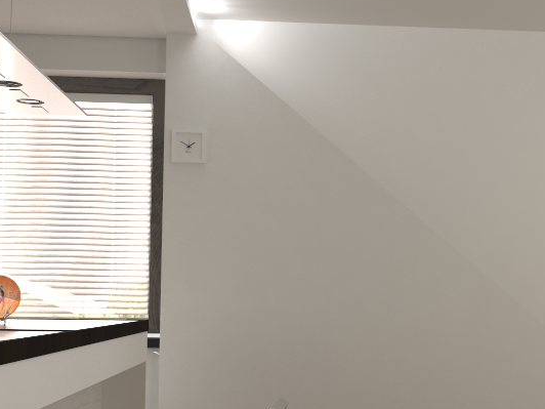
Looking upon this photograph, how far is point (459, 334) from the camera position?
16.0 feet

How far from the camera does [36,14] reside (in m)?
4.81

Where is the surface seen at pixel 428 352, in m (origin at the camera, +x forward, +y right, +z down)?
(4.86, 0.85, 0.80)

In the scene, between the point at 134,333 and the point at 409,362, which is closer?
the point at 134,333

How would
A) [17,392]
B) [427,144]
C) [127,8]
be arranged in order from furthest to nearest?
[427,144] → [127,8] → [17,392]

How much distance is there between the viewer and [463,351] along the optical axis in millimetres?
4853

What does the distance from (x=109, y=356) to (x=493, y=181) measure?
8.12 feet

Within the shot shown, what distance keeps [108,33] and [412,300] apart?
220cm

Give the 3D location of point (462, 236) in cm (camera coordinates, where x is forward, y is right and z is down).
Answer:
(492, 104, 17)

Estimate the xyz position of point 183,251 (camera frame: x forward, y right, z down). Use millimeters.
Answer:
(4928, -472, 255)

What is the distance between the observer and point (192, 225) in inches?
195

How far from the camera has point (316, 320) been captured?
488cm

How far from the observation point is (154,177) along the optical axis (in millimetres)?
5241

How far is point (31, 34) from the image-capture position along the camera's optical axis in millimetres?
5176

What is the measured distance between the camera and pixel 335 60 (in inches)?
198

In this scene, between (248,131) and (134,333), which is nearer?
(134,333)

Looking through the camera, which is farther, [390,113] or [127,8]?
[390,113]

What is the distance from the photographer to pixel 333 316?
488cm

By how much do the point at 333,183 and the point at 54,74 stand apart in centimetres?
169

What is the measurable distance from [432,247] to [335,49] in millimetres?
1208

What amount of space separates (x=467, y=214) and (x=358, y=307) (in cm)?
79

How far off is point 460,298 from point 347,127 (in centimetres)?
112

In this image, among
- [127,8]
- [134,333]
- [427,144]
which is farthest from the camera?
[427,144]
